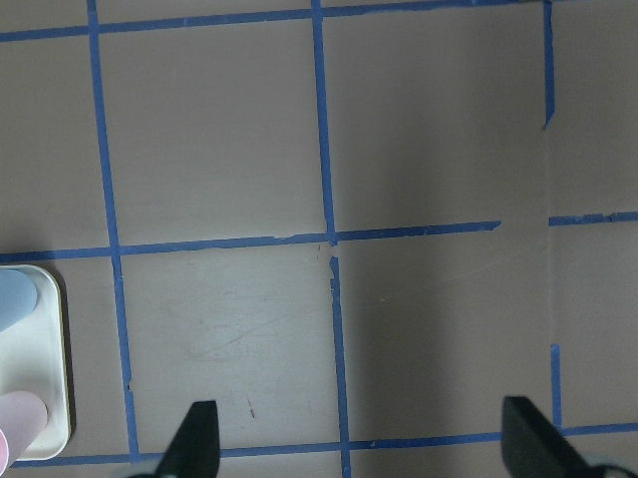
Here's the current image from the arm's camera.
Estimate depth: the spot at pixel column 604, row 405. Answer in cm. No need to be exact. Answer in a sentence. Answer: I'd estimate 52 centimetres.
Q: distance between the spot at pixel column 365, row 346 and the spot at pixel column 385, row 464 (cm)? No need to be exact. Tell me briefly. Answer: Straight line: 14 centimetres.
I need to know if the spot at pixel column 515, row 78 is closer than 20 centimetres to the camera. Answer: no
